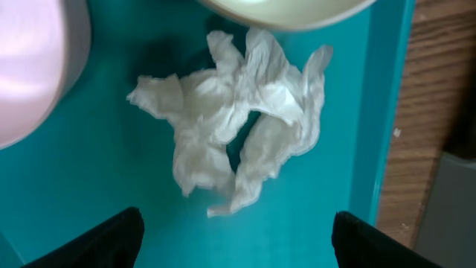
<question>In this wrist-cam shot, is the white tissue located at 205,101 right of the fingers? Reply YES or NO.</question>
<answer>NO</answer>
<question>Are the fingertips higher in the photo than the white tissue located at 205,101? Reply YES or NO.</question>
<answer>NO</answer>
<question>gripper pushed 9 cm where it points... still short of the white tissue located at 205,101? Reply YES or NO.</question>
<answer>NO</answer>
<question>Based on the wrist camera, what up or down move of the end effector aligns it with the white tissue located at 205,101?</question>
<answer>up: 3.2 cm</answer>
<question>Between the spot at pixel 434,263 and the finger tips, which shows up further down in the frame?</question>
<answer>the spot at pixel 434,263</answer>
